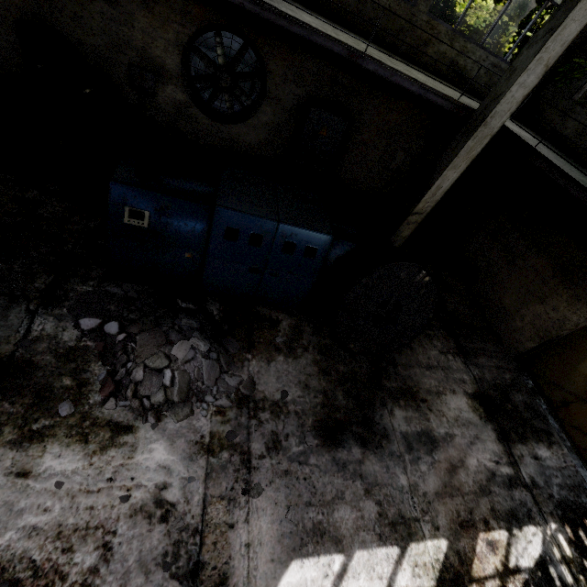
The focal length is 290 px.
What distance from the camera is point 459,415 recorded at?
20.4 feet

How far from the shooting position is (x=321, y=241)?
17.5 feet

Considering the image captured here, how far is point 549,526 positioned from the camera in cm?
536

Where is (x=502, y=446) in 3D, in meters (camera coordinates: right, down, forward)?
(4.35, 3.18, 6.12)

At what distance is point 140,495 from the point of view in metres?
3.58

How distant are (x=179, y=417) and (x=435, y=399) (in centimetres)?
510

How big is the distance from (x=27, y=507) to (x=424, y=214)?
9.28m

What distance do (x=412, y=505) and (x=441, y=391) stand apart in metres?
2.56

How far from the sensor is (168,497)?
12.0 feet

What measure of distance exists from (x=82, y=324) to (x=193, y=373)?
192 centimetres

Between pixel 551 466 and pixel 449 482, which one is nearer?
pixel 449 482

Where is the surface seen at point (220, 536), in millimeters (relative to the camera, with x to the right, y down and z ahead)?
(-899, 2990, 3617)

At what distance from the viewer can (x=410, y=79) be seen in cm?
600

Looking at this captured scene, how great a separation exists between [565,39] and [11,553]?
10827mm

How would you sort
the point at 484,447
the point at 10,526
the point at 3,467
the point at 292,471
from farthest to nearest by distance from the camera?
1. the point at 484,447
2. the point at 292,471
3. the point at 3,467
4. the point at 10,526

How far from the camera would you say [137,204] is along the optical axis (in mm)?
4469

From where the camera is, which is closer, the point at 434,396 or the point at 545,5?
the point at 434,396

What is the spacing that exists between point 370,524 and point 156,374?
150 inches

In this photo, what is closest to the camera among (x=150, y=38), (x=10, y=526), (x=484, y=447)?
(x=10, y=526)

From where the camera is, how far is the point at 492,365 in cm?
770

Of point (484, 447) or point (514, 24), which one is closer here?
point (484, 447)

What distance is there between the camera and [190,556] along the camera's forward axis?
11.2ft

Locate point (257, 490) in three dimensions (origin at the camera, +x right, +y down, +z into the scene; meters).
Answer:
(-0.50, 2.70, 4.02)
